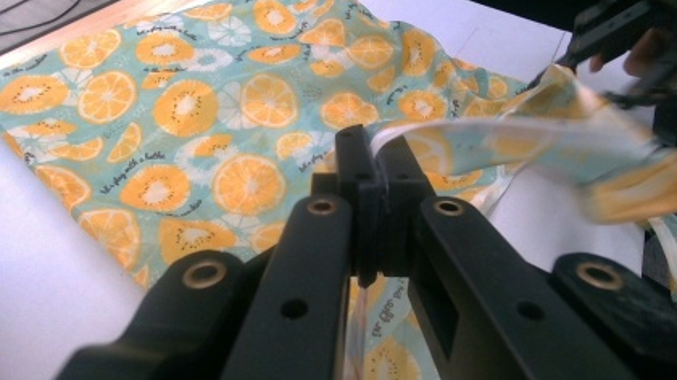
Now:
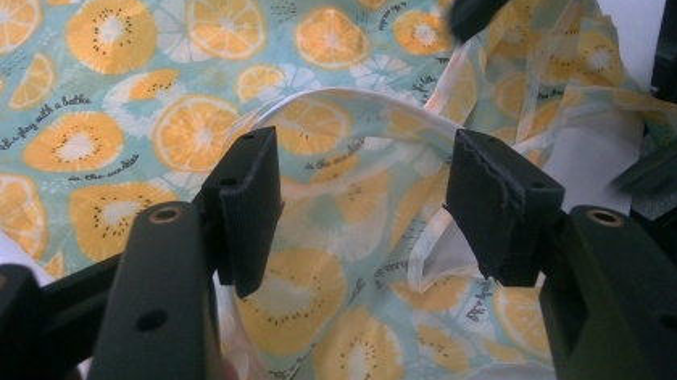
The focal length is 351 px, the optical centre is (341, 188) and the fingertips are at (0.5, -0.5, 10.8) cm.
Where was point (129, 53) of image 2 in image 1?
[197, 122]
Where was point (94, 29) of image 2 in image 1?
[173, 105]
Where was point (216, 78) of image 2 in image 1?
[261, 141]
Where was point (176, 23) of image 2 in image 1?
[233, 101]
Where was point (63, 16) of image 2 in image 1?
[152, 96]
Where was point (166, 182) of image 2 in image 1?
[224, 222]
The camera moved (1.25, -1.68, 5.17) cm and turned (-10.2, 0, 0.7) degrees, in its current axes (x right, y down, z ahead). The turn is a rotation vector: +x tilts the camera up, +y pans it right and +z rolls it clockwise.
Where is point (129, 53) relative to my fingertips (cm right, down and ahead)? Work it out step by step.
In image 1: (197, 122)
Lens distortion: small
With the camera's turn undone = (197, 122) rotated by (10.2, 0, -0.7) degrees = (188, 56)
Shift in x = 188 - 129 = 59 px
Pixels from centre = 188 - 341 = -153 px
Depth = (focal length * move right - pixels from centre * move ahead) / shift = (351 * 1.25 - (-153) * 5.17) / 59 = (438.75 - (-791.01)) / 59 = 1229.76 / 59 = 20.8 cm
Right of the camera ~ -12.7 cm
Down from the camera ~ -8.1 cm
Offset = (right, down, depth) - fingertips = (-12.7, -8.1, 20.8) - (0.5, -0.5, 10.8) = (-13.2, -7.6, 10.0) cm
Between the fingers? no
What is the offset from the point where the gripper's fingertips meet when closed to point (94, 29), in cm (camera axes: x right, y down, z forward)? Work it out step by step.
In image 1: (173, 105)
Lens distortion: small
With the camera's turn undone = (173, 105) rotated by (10.2, 0, -0.7) degrees = (161, 38)
Shift in x = 161 - 94 = 67 px
Pixels from centre = 161 - 341 = -180 px
Depth = (focal length * move right - pixels from centre * move ahead) / shift = (351 * 1.25 - (-180) * 5.17) / 67 = (438.75 - (-930.6)) / 67 = 1369.35 / 67 = 20.4 cm
Right of the camera ~ -14.6 cm
Down from the camera ~ -9.4 cm
Offset = (right, down, depth) - fingertips = (-14.6, -9.4, 20.4) - (0.5, -0.5, 10.8) = (-15.1, -8.9, 9.6) cm
Between the fingers? no
